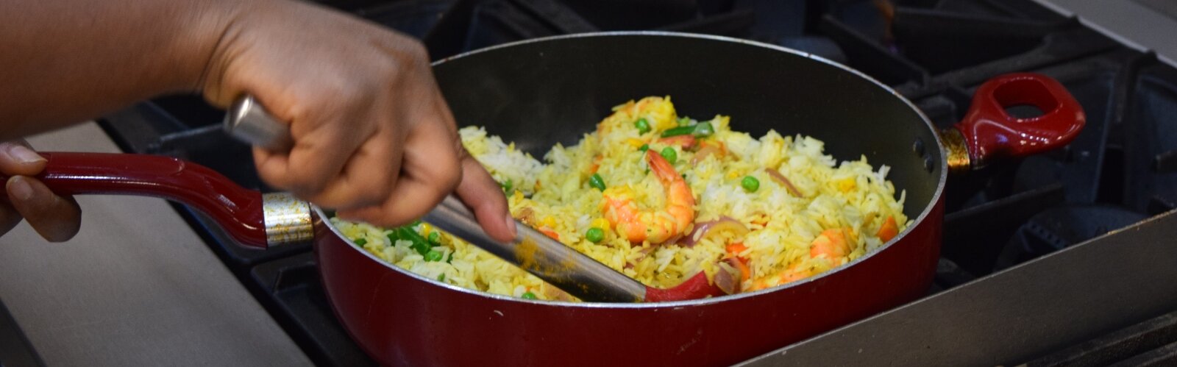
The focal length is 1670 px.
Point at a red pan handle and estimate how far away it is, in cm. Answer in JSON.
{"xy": [162, 184], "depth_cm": 76.3}
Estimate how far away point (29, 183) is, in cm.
73.6
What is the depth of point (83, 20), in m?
0.579
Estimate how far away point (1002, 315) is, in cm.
73.2
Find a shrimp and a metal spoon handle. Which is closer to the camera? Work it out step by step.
Shrimp: pixel (651, 219), depth ≈ 83.9 cm
Metal spoon handle: pixel (468, 229), depth ≈ 69.4 cm
Comparison: 69.4 < 83.9
Closer to the camera: metal spoon handle
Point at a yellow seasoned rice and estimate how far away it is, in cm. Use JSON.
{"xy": [712, 196], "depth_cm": 88.6}
